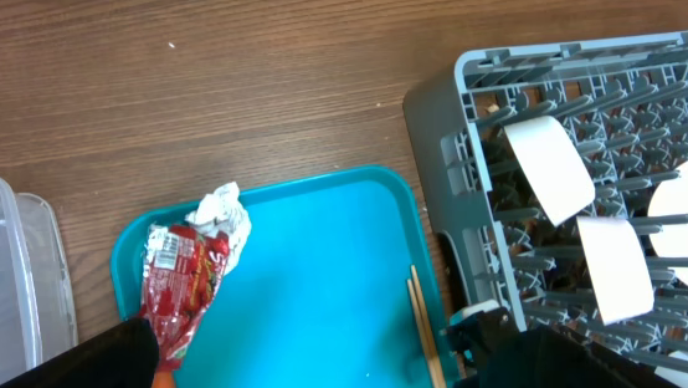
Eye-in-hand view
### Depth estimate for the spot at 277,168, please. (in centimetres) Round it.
Depth: 43cm.

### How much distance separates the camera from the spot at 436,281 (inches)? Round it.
18in, roughly.

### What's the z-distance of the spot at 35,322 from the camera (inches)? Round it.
I'd estimate 10in.

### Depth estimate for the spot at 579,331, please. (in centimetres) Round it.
Estimated at 46cm.

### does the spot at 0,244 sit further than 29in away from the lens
no

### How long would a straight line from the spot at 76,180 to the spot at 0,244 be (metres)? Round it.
~0.08m

